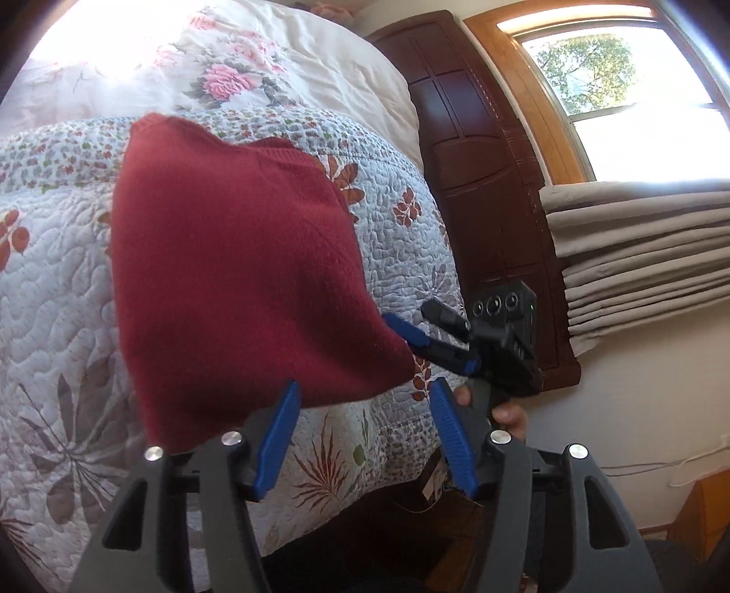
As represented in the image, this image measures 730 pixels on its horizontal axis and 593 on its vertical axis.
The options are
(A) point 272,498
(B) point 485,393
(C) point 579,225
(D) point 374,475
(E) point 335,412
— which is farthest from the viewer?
(C) point 579,225

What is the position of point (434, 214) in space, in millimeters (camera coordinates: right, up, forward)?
(150, 213, 583)

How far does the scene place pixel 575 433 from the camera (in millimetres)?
876

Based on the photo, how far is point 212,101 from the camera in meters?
0.394

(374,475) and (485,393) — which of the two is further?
(374,475)

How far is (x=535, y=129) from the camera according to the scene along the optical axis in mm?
767

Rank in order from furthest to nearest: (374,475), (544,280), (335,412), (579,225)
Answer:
(544,280)
(579,225)
(374,475)
(335,412)

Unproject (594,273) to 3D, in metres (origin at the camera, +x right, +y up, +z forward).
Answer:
(0.746, 0.123, 0.693)

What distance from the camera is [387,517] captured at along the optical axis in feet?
3.702

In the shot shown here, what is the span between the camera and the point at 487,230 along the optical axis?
0.899 meters

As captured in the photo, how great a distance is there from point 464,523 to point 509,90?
1949mm

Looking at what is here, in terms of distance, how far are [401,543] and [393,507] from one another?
8.72 inches

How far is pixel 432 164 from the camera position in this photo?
934mm

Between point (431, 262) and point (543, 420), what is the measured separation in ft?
3.023

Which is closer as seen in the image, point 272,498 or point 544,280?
point 272,498

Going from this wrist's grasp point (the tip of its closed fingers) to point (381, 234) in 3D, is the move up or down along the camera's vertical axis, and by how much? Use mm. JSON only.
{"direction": "up", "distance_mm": 165}

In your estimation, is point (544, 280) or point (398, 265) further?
point (544, 280)

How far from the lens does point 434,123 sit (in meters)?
0.894

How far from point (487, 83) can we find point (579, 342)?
105.4 cm

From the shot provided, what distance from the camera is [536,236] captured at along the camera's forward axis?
2.712 feet

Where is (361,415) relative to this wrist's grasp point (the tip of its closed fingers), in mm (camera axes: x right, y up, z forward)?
(-6, -112, 248)

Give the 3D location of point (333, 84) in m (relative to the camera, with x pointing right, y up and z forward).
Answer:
(-0.092, 0.642, 0.604)

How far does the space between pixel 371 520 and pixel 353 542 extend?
15.2 cm

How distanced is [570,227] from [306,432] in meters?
0.938

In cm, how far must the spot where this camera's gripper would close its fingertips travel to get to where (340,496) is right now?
26.4

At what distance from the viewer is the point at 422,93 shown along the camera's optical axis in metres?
0.882

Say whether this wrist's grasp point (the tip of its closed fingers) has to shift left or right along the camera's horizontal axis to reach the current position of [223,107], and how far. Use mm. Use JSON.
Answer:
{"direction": "left", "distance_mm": 292}
